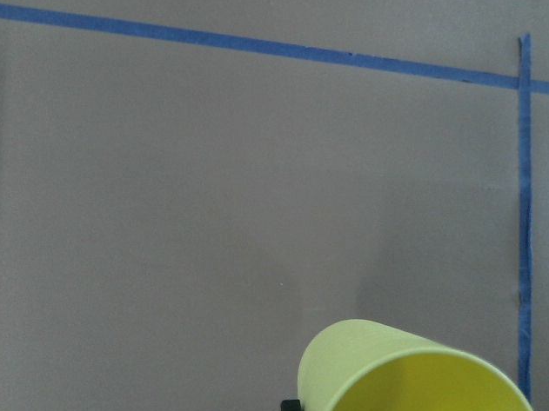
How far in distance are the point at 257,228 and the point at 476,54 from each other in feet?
0.68

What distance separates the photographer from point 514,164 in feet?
0.95

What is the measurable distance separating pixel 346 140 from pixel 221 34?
0.11 meters

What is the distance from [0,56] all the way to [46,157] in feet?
0.23

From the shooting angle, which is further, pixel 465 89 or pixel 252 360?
pixel 465 89

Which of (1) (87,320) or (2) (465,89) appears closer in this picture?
(1) (87,320)

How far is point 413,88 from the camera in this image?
28.8 centimetres

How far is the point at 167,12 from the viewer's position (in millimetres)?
271

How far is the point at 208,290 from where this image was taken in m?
0.25

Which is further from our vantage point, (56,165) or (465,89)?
(465,89)

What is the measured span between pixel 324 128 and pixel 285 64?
0.05m

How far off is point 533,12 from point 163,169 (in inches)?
11.83

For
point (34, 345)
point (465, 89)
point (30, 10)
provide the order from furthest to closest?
1. point (465, 89)
2. point (30, 10)
3. point (34, 345)

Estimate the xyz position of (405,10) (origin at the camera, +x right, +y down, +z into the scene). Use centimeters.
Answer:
(9.5, -14.1, 29.3)

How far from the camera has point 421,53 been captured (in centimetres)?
29.1

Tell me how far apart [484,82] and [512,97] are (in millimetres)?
24

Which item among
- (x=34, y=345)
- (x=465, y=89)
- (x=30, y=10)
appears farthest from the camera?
(x=465, y=89)

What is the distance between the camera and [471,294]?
0.903 ft

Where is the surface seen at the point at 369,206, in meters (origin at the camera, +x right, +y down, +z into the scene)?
(0.064, 0.001, 0.273)

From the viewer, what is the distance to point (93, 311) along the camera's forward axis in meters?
0.24

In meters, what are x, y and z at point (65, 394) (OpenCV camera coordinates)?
(-0.122, 0.111, 0.236)

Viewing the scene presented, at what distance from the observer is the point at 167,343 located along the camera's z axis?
247 mm

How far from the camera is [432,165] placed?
283 mm
